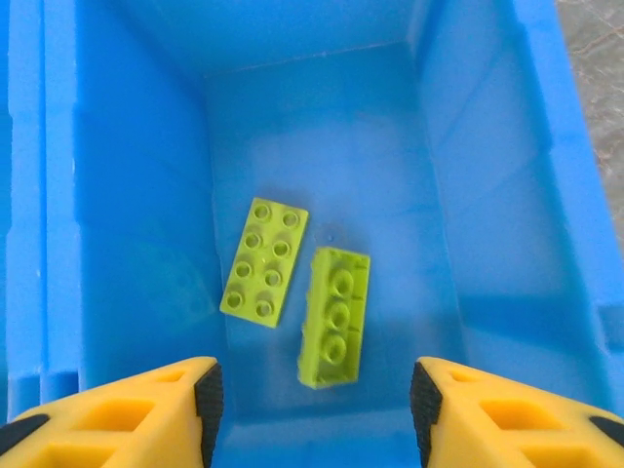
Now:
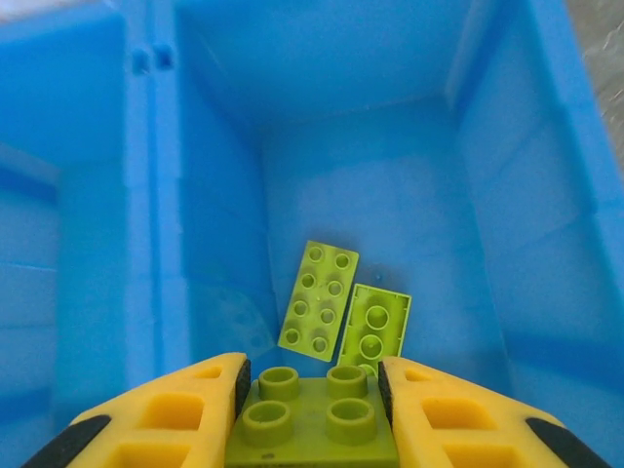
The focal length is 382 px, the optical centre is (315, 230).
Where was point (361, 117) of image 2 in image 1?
[316, 64]
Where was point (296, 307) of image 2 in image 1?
[239, 269]
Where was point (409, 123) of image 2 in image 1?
[367, 72]
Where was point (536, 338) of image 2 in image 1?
[490, 299]
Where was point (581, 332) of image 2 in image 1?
[533, 289]
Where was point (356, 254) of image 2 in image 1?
[305, 213]
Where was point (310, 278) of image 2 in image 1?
[255, 237]
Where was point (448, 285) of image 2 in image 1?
[403, 246]
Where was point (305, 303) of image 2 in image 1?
[249, 265]
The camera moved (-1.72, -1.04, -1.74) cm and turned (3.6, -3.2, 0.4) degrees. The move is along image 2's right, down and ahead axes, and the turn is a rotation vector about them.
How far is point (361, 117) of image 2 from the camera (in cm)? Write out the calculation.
In image 1: (316, 64)
Lens distortion: small
Without the rotation = (316, 64) rotated by (-3.6, 3.2, -0.4) degrees = (336, 92)
Parallax in x = 336 - 361 = -25 px
Pixels from centre = 336 - 315 = 21 px
Depth = (focal length * move right - pixels from centre * move ahead) / parallax = (382 * (-1.72) - 21 * (-1.74)) / (-25) = (-657.04 - (-36.54)) / (-25) = -620.5 / (-25) = 24.8 cm
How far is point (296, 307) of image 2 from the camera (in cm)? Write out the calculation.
In image 1: (239, 269)
Lens distortion: small
Without the rotation = (239, 269) rotated by (-3.6, 3.2, -0.4) degrees = (261, 293)
Parallax in x = 261 - 296 = -35 px
Pixels from centre = 261 - 315 = -54 px
Depth = (focal length * move right - pixels from centre * move ahead) / parallax = (382 * (-1.72) - (-54) * (-1.74)) / (-35) = (-657.04 - 93.96) / (-35) = -751 / (-35) = 21.5 cm
